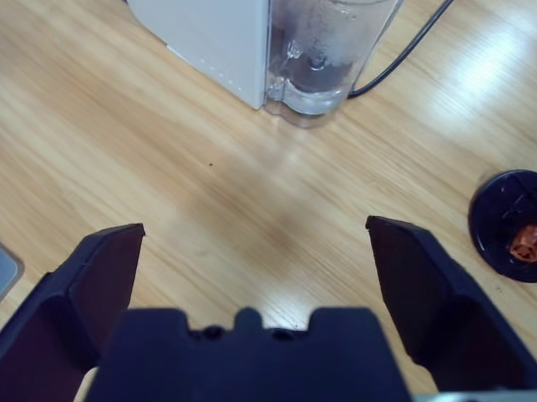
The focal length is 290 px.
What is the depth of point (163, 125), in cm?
30.7
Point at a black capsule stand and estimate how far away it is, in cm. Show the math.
Location: (515, 226)
Opposite edges: (511, 170), (511, 278)
Apparent span = 278 − 170 = 108 px
True span ≈ 10.5 cm
Depth = focal length × true span ÷ apparent span = 290 × 10.5 ÷ 108 = 28.2 cm
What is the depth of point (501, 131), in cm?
29.8
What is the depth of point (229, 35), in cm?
23.0
